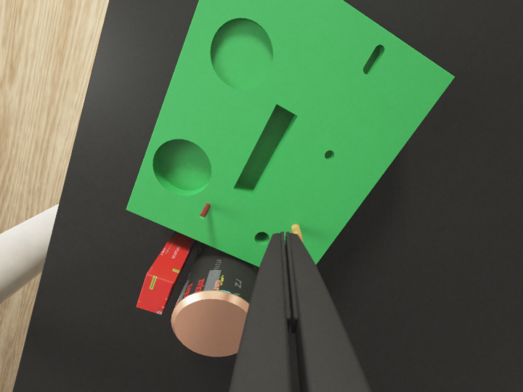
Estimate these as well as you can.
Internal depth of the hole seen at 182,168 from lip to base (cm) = 1.2
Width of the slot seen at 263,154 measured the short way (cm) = 1.8
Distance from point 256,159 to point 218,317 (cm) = 13.4
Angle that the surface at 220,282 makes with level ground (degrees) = 90
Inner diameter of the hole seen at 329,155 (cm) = 0.8
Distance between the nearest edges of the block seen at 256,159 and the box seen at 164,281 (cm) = 2.3
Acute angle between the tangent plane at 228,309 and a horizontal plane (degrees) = 0
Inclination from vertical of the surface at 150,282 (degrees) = 90
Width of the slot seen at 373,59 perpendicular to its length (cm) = 0.7
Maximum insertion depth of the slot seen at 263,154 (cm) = 1.8
